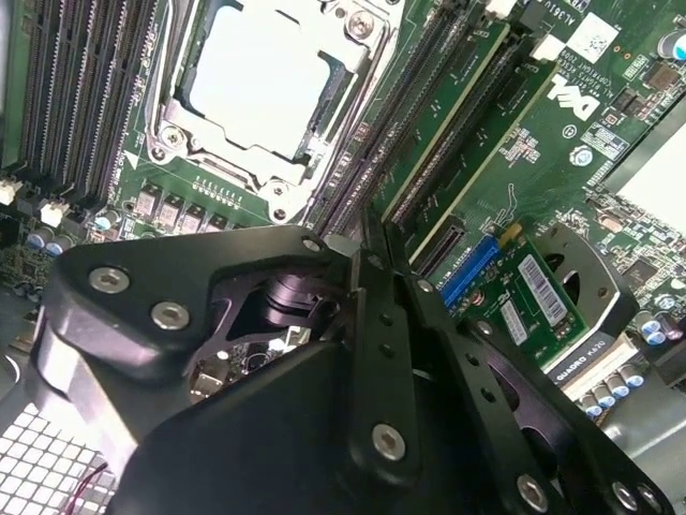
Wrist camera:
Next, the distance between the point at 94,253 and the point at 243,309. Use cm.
The Euclidean distance from the point at 94,253 to the point at 243,309 measures 4.2 cm.
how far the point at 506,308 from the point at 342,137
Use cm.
The straight-line distance between the point at 506,308 and the point at 342,137 is 8.9 cm.
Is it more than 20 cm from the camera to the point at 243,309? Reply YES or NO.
NO.
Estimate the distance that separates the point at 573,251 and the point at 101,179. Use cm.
The point at 573,251 and the point at 101,179 are 18.7 cm apart.
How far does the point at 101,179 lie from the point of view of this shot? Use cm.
Measured from the camera, the point at 101,179 is 17.9 cm away.
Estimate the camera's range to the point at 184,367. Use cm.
Looking through the camera, the point at 184,367 is about 7.1 cm away.
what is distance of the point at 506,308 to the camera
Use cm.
The point at 506,308 is at a depth of 15.6 cm.
